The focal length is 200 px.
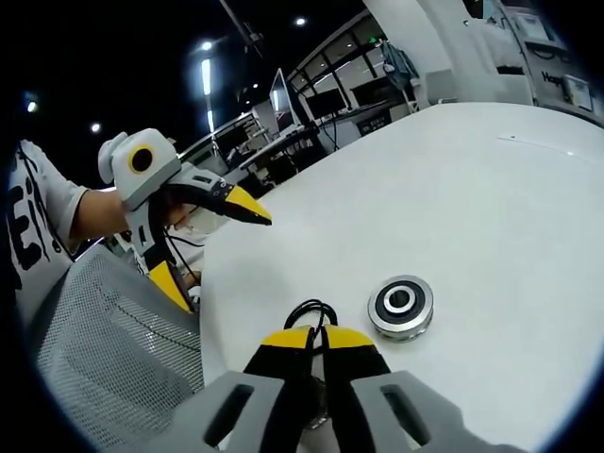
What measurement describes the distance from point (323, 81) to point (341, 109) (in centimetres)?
181.0

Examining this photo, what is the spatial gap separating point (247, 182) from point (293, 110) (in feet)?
10.453

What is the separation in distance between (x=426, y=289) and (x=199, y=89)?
4.198m

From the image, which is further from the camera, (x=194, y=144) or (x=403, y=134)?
(x=194, y=144)

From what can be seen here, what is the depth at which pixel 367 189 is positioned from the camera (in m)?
0.285

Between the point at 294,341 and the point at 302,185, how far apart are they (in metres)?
0.396

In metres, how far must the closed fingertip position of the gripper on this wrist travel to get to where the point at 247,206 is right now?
0.113

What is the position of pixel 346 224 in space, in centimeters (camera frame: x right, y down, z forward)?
(4.3, -0.9, 23.5)

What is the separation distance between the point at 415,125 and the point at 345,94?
359.0 cm

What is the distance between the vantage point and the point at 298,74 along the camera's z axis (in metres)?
3.544

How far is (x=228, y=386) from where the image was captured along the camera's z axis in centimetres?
4.6

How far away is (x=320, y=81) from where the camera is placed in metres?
3.372

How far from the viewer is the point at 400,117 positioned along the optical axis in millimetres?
1840

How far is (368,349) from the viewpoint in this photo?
7.3 cm

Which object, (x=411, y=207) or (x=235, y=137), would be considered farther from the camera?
(x=235, y=137)

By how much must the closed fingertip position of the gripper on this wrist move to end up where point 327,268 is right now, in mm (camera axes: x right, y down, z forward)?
(12, -27, 63)

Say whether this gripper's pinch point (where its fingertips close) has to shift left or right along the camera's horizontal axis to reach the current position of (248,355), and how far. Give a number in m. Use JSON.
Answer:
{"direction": "left", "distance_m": 0.056}

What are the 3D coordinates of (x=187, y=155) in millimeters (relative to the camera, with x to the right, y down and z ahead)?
(-3107, -1929, 4068)

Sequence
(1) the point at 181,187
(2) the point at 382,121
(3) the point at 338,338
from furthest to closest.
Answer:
(2) the point at 382,121 > (1) the point at 181,187 > (3) the point at 338,338

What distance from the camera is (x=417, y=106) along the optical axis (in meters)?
1.716

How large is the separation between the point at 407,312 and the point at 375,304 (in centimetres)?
2.2

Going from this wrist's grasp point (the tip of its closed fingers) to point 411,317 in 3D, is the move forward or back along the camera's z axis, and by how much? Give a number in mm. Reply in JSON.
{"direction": "back", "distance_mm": 31}

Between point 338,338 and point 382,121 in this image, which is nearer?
point 338,338

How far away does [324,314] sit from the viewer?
0.144 metres

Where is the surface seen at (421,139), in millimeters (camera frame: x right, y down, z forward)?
(251, -210, 368)

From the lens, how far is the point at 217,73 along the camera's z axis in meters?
2.365

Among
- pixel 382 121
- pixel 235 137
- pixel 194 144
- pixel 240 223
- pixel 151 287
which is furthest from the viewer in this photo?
pixel 194 144
